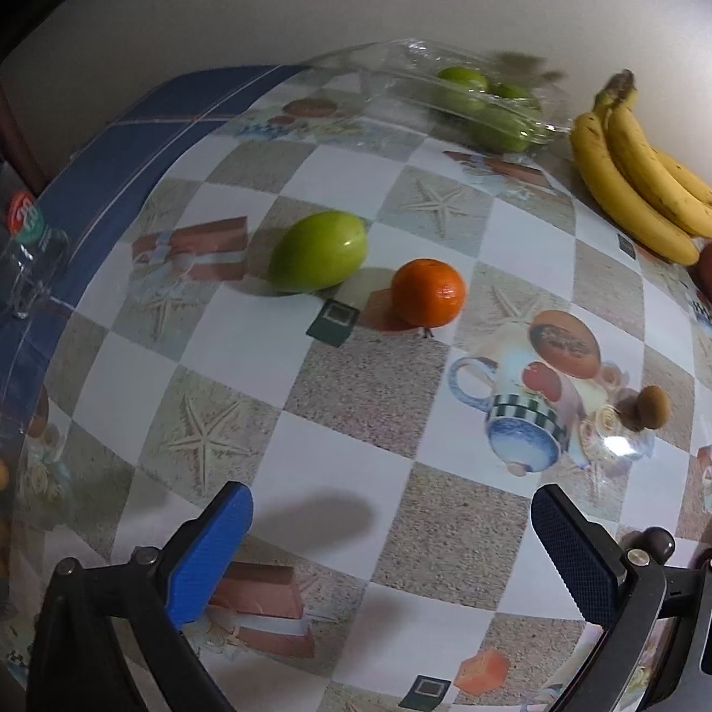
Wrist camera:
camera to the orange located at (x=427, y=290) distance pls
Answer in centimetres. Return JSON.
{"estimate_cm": 14.6}
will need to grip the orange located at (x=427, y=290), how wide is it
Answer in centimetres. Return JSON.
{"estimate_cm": 3.5}
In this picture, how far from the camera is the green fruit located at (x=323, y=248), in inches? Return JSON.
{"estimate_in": 5.7}
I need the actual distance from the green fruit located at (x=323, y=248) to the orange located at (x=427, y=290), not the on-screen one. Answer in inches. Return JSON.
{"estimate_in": 2.0}
